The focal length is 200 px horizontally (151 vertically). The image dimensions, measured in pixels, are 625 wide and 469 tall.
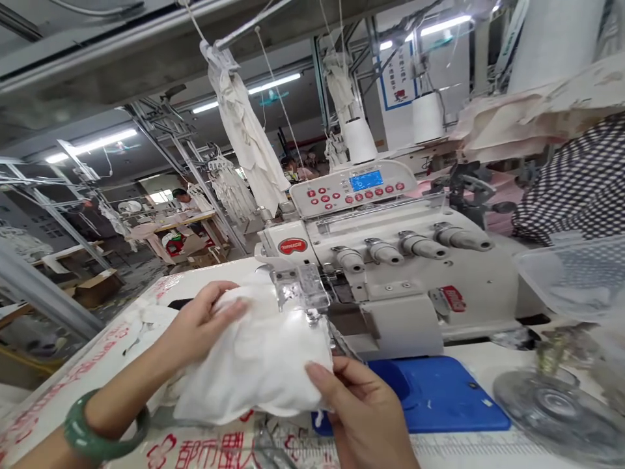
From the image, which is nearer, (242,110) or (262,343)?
(262,343)

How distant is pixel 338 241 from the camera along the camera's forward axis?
0.239 m

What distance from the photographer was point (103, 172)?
2.084 metres

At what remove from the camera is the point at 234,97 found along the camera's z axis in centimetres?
79.6

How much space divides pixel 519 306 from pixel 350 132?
0.442 meters

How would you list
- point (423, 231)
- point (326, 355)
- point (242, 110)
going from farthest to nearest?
point (242, 110)
point (423, 231)
point (326, 355)

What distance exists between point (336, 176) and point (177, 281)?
25.65 inches

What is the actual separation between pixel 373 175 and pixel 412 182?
5.0cm

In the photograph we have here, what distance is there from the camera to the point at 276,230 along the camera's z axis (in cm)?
22.7

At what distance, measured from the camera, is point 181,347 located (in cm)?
17.7

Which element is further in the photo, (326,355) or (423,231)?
(423,231)

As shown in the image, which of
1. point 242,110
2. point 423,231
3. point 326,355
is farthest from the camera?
point 242,110

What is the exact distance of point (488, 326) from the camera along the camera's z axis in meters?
0.300

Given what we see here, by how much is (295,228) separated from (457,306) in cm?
22.5

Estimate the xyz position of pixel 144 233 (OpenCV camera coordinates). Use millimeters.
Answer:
(-1988, -15, 2054)

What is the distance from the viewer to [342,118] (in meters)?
1.690

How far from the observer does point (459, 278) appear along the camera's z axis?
26.1cm

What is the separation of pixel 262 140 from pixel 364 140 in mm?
662

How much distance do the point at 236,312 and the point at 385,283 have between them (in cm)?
17.2

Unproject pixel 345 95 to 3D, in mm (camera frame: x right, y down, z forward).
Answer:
(231, -1413, 1622)

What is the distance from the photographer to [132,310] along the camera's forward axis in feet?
1.449

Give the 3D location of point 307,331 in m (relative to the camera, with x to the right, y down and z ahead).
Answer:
(-0.008, 0.139, 0.225)

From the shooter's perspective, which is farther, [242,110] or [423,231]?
[242,110]
